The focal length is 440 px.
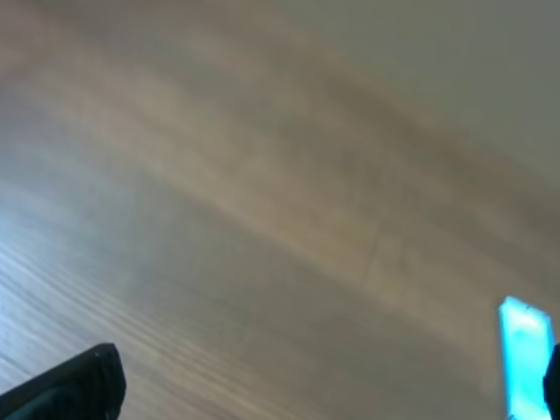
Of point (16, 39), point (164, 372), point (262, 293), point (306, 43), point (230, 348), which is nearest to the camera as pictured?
point (164, 372)

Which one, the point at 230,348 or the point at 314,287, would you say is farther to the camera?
the point at 314,287

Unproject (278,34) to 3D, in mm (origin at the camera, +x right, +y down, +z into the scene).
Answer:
(0, -254, 635)

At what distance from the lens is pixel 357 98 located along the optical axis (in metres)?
0.62

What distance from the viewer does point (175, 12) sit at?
0.57 m

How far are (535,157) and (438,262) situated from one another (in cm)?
32.0

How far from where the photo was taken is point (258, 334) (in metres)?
0.35

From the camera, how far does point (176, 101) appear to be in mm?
474

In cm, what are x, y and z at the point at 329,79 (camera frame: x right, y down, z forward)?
(7.2, -18.5, 61.6)

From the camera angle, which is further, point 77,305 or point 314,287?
point 314,287

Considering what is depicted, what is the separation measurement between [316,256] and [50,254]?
0.22 m

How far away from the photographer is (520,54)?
563 millimetres

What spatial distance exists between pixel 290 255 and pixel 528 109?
454mm

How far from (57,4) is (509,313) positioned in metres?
0.60

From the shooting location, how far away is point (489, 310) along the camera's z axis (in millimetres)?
464

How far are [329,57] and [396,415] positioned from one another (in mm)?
504

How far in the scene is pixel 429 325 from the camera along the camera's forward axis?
42.1 cm

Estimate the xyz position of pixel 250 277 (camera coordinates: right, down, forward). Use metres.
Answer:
(-0.024, 0.058, 0.382)

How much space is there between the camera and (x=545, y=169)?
659mm

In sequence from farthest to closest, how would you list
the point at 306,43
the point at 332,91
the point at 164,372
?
1. the point at 306,43
2. the point at 332,91
3. the point at 164,372

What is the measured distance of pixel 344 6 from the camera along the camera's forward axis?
0.62m

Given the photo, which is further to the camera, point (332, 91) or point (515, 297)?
point (332, 91)

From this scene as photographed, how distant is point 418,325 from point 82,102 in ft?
1.25
